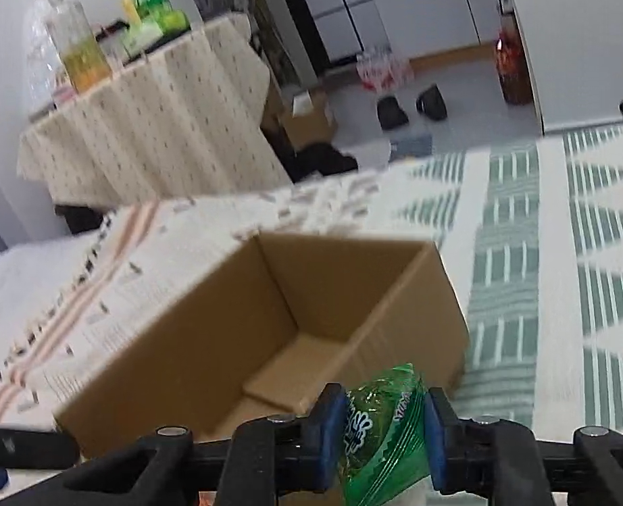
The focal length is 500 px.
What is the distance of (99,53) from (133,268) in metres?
0.475

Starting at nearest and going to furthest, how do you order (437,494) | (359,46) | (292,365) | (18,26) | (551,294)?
(437,494)
(551,294)
(292,365)
(18,26)
(359,46)

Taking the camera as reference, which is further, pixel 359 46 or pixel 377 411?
pixel 359 46

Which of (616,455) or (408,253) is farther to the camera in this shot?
(408,253)

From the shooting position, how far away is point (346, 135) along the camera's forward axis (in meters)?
2.210

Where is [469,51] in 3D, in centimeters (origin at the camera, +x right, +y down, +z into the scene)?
(80.6, -108.3, 244.1)

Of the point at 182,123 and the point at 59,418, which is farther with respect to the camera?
the point at 182,123

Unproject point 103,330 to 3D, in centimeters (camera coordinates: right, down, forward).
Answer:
(-26.7, 9.4, 59.8)

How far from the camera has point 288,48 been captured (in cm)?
328.7

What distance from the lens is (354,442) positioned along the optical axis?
0.123 metres

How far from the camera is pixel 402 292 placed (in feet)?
0.799

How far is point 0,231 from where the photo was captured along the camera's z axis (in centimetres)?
170.1

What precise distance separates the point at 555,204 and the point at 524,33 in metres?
1.091

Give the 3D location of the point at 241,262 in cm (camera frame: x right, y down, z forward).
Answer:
(-5.1, 0.7, 36.3)

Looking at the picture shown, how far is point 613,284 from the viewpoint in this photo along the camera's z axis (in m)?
0.304

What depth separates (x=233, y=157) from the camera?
101.7cm

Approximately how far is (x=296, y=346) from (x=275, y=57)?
312.8 cm

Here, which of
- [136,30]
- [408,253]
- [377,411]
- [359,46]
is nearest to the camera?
[377,411]

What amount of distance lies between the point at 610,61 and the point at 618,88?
0.090 metres

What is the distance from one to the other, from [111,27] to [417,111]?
1252 millimetres

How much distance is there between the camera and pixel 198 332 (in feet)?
1.106

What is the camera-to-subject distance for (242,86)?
102.6cm

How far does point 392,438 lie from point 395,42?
277.1cm
